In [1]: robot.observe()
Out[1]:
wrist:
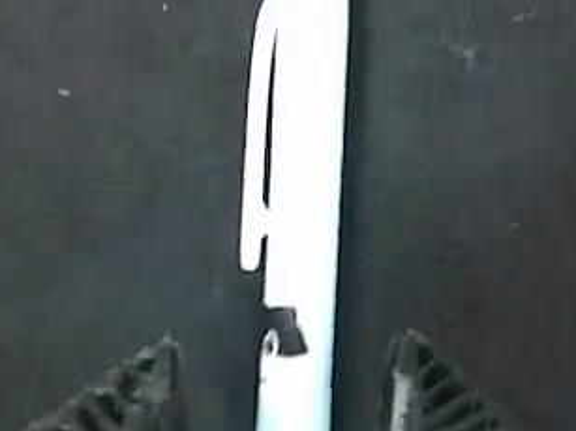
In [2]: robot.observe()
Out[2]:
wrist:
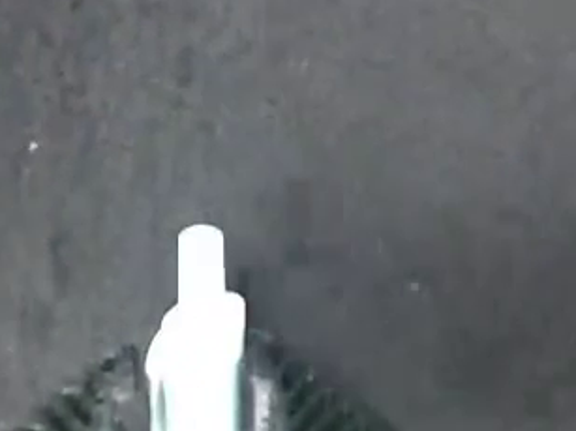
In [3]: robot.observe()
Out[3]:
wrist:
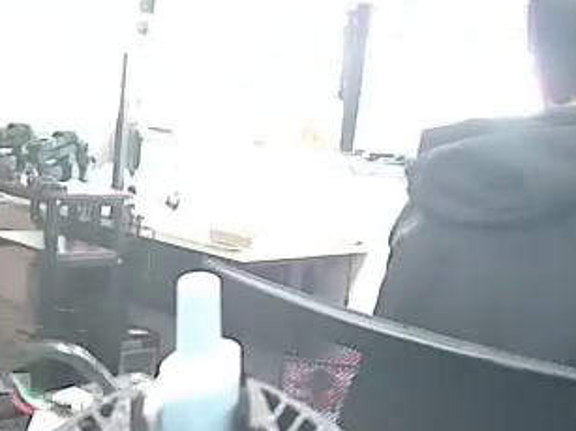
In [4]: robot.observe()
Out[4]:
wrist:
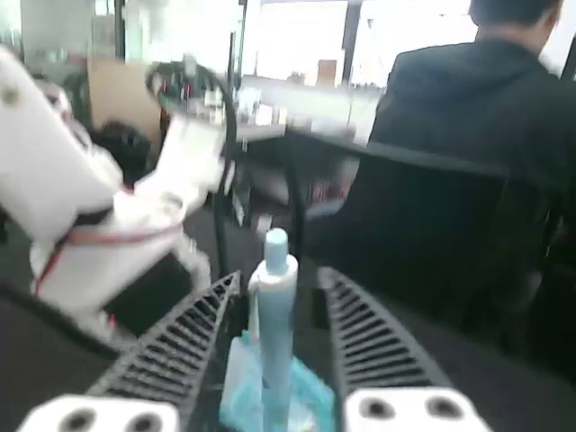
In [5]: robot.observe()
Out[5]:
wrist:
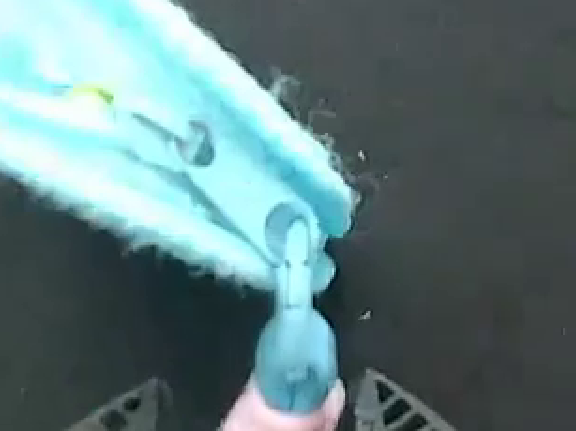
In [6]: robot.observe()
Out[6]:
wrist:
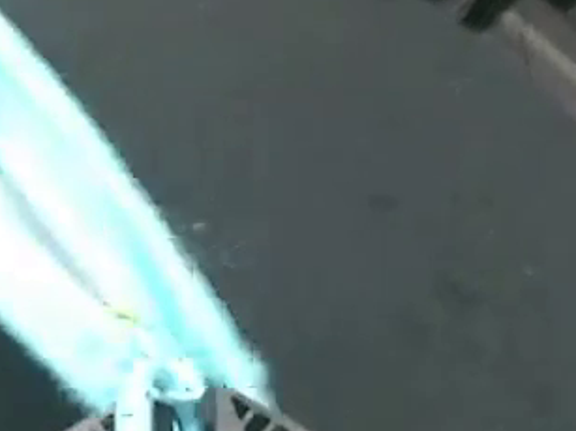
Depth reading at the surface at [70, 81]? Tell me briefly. About 0.37 m from the camera.
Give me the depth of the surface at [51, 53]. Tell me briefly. Roughly 0.37 m.
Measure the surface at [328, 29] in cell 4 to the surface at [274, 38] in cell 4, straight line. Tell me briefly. About 0.43 m apart.
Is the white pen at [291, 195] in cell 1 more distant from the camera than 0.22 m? no
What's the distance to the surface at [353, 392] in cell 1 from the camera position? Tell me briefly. Estimated at 0.14 m.
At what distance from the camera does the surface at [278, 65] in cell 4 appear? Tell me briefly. 2.95 m.
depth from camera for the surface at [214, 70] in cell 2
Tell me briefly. Looks like 0.12 m.
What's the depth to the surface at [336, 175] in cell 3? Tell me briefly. Depth: 2.85 m.
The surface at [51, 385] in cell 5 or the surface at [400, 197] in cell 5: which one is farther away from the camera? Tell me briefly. Farther: the surface at [400, 197] in cell 5
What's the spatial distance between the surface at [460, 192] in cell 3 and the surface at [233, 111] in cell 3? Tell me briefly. That's roughly 2.32 m.
